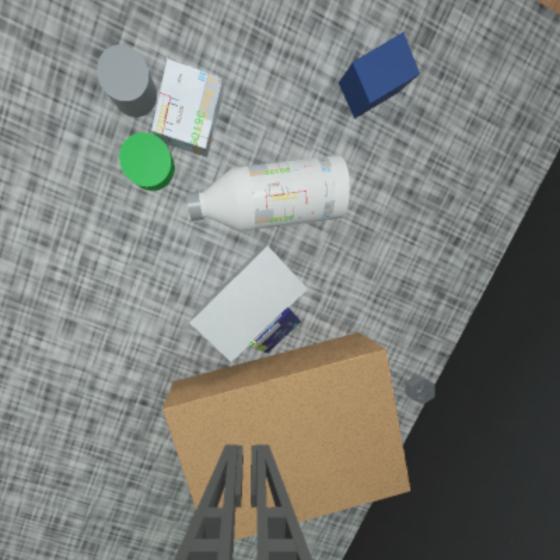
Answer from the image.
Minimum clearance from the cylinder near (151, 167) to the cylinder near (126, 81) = 2.5 cm
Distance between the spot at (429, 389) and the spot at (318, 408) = 18.3 cm
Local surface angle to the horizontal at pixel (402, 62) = 0 deg
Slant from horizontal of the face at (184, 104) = 0 deg
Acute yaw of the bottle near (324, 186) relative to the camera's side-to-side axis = 7 deg
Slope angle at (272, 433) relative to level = 0 deg
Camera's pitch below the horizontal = 79 deg
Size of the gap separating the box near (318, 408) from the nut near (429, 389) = 4.8 cm
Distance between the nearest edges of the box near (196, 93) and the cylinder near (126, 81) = 1.1 cm
